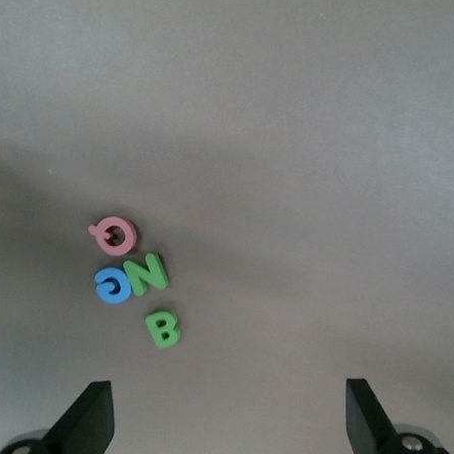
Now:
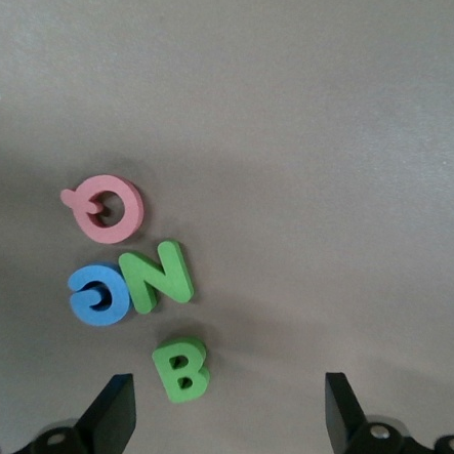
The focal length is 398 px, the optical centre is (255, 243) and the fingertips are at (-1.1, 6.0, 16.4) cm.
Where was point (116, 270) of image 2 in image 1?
[122, 270]
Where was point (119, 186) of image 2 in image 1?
[121, 222]
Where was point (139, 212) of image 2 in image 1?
[134, 237]
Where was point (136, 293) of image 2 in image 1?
[135, 284]
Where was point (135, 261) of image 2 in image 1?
[133, 265]
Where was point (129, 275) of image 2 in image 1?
[130, 273]
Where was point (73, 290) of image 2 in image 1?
[98, 283]
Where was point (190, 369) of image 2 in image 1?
[168, 327]
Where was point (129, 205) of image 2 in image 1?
[127, 233]
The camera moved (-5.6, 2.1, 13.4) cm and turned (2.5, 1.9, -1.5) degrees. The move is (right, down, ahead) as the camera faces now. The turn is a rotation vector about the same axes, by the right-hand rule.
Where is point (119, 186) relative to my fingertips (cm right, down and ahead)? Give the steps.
Match in image 1: (121, 222)
Lens distortion: small
With the camera's turn undone = (121, 222) rotated by (-2.5, -1.9, 1.5) degrees = (107, 236)
Shift in y = 236 - 186 = 50 px
Pixels from centre = 236 - 243 = -7 px
Depth = (focal length × move down - pixels from centre × move ahead) / shift = (398 × 2.1 - (-7) × 13.4) / 50 = (835.8 - (-93.8)) / 50 = 929.6 / 50 = 18.6 cm
Right of the camera = (x - centre x) × depth / focal length = (119 - 255) × 18.6 / 398 = -6.4 cm
Down from the camera = (y - centre y) × depth / focal length = (186 - 243) × 18.6 / 398 = -2.7 cm
Offset = (right, down, depth) - fingertips = (-6.4, -2.7, 18.6) - (-1.1, 6.0, 16.4) = (-5.3, -8.7, 2.2) cm
Between the fingers? no
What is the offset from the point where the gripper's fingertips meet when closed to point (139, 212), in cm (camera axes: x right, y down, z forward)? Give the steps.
Match in image 1: (134, 237)
Lens distortion: small
With the camera's turn undone = (134, 237) rotated by (-2.5, -1.9, 1.5) degrees = (119, 251)
Shift in y = 251 - 212 = 39 px
Pixels from centre = 251 - 243 = 8 px
Depth = (focal length × move down - pixels from centre × move ahead) / shift = (398 × 2.1 - 8 × 13.4) / 39 = (835.8 - 107.2) / 39 = 728.6 / 39 = 18.7 cm
Right of the camera = (x - centre x) × depth / focal length = (139 - 255) × 18.7 / 398 = -5.5 cm
Down from the camera = (y - centre y) × depth / focal length = (212 - 243) × 18.7 / 398 = -1.5 cm
Offset = (right, down, depth) - fingertips = (-5.5, -1.5, 18.7) - (-1.1, 6.0, 16.4) = (-4.4, -7.5, 2.3) cm
Between the fingers? no
